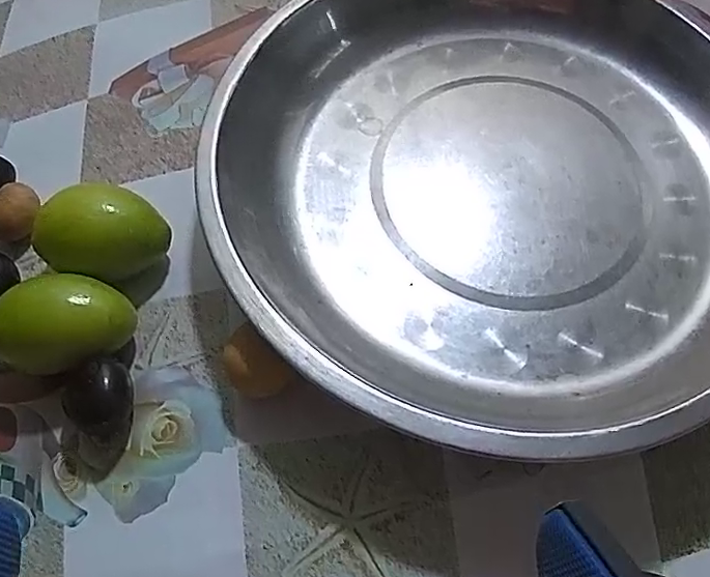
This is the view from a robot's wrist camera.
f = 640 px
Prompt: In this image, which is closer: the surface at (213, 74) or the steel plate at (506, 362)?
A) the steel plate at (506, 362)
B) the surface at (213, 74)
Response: A

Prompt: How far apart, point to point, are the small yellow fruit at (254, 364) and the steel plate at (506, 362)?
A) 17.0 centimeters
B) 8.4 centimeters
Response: B

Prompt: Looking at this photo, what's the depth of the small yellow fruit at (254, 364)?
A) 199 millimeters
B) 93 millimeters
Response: A

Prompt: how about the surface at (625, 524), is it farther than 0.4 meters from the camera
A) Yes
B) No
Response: B

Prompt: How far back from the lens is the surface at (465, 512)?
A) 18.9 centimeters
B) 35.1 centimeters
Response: A

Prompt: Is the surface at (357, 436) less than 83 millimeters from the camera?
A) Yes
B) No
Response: B

